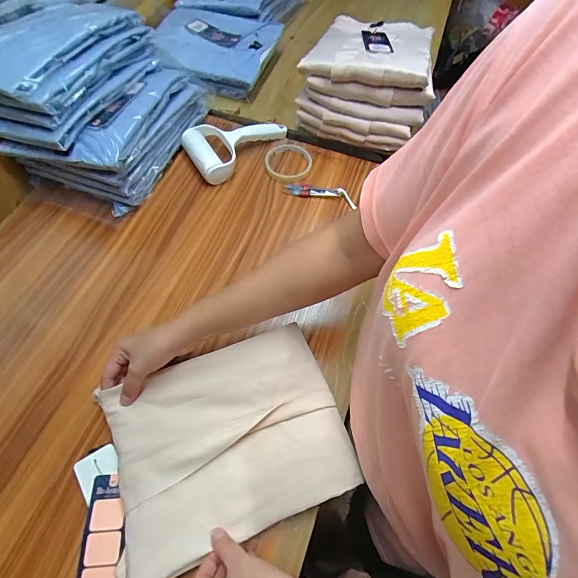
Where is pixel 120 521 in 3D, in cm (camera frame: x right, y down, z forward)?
(-18.3, 25.3, 40.7)

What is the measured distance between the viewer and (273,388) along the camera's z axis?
440 mm

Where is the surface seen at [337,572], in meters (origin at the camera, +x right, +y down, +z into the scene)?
(0.143, 0.824, 1.059)

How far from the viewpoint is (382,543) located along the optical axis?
0.469m

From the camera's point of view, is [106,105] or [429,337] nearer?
[429,337]

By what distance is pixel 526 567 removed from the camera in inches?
5.97

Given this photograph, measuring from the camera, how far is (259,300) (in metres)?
0.410

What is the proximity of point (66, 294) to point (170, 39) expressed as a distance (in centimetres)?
55.9

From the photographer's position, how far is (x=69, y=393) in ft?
1.556

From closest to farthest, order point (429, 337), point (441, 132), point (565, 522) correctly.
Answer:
point (565, 522)
point (429, 337)
point (441, 132)

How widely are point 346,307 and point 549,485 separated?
1.298 feet

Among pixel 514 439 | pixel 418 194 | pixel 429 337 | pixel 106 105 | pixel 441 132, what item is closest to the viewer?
pixel 514 439

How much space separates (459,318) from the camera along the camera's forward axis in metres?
0.200

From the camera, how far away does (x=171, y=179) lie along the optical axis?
65.6 centimetres

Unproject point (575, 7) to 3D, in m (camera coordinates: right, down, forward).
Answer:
(0.136, -0.134, 0.165)

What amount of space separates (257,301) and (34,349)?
0.327 meters

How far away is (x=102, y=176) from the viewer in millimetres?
553

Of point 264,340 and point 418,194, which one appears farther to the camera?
point 264,340

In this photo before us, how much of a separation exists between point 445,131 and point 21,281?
0.606 meters

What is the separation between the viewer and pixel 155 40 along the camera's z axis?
65.0 cm

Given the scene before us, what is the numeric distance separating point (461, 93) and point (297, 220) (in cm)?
39.8

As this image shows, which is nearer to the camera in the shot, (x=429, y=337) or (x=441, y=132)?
(x=429, y=337)

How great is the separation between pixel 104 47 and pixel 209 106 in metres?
0.215
